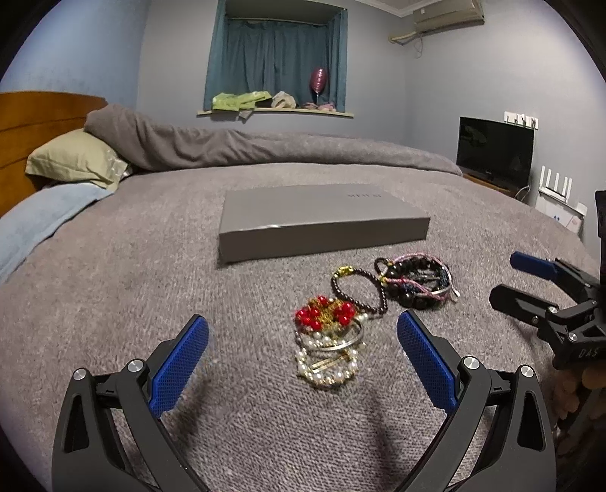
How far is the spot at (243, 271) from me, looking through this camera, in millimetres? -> 238 millimetres
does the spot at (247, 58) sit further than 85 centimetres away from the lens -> yes
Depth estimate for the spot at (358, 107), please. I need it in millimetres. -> 2197 millimetres
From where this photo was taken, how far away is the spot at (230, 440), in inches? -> 3 inches
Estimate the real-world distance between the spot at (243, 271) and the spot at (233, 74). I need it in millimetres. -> 2899 millimetres
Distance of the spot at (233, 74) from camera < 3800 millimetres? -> yes
